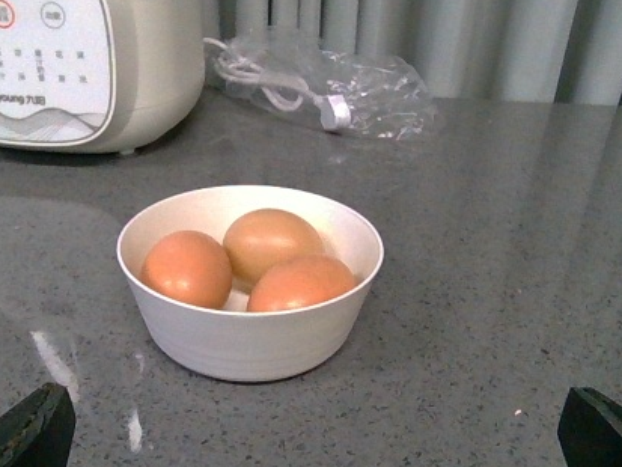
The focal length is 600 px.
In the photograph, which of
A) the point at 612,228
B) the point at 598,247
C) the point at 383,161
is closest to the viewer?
the point at 598,247

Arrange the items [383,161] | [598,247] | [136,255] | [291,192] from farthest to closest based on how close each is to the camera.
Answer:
[383,161] → [598,247] → [291,192] → [136,255]

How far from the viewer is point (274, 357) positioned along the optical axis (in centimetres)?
23.9

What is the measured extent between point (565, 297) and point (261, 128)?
0.329 metres

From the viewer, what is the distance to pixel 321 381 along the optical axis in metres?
0.259

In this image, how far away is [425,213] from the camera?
0.422 meters

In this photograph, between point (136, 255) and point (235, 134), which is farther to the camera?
point (235, 134)

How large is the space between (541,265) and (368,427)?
180 millimetres

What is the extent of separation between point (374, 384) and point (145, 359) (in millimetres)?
103

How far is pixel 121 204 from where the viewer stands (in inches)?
15.97

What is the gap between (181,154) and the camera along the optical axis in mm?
499

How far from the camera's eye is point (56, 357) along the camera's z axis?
0.260 metres

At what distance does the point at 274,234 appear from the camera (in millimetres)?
289

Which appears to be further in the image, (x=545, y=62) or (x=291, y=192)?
(x=545, y=62)

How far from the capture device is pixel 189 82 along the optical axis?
0.504 meters

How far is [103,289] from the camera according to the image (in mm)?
311

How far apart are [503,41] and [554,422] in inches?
21.74

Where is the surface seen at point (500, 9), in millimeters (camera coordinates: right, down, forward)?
(205, -243, 686)

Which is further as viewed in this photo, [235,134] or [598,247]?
[235,134]

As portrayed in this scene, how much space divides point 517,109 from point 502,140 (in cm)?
12.4

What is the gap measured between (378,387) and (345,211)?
90mm

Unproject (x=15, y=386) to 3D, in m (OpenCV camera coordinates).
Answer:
(-0.126, 0.065, 0.241)

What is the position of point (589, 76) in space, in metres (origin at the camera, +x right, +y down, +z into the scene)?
(0.310, -0.175, 0.709)
